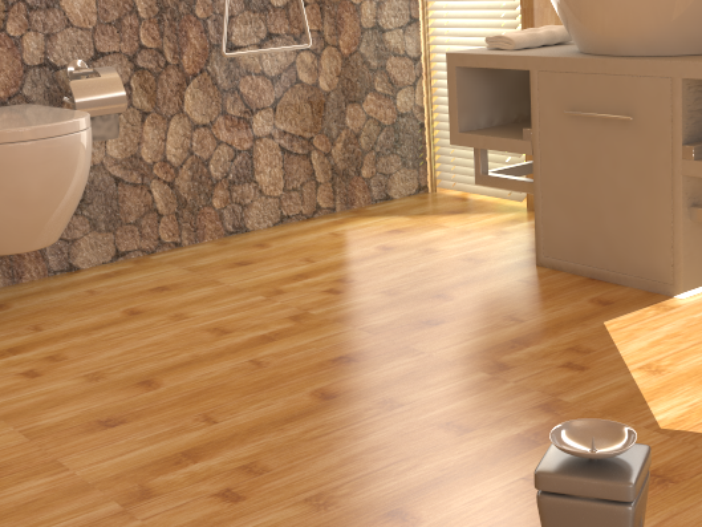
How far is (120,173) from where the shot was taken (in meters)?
3.47

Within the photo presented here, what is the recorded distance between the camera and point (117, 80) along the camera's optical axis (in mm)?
3273

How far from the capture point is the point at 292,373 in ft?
8.23

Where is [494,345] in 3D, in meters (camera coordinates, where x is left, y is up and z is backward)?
(-0.31, -0.18, -2.60)

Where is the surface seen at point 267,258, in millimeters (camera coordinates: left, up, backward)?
(247, 16, -3475)

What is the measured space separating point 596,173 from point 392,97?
123 centimetres

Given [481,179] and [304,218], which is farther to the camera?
[304,218]

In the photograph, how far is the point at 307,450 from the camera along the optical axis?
2.12m

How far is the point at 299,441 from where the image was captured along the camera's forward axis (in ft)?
7.09

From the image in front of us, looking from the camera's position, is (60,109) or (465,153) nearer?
(60,109)

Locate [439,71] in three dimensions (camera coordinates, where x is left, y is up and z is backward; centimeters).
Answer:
(-31, 67, -408)

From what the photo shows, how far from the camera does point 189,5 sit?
351cm

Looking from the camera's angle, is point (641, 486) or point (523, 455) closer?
point (641, 486)

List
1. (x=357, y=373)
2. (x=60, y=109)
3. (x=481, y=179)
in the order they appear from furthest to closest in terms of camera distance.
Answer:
1. (x=481, y=179)
2. (x=60, y=109)
3. (x=357, y=373)

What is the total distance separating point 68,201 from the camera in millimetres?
2932

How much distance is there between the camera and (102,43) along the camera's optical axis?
3.36 metres

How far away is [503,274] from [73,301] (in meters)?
1.15

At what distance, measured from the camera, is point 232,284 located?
322 centimetres

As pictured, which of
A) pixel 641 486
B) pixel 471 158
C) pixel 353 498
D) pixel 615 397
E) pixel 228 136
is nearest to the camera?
pixel 641 486

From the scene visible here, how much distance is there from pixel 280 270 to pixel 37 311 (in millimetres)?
676

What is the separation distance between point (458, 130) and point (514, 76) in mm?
264

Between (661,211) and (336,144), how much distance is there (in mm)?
1390

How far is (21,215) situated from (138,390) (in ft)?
2.15
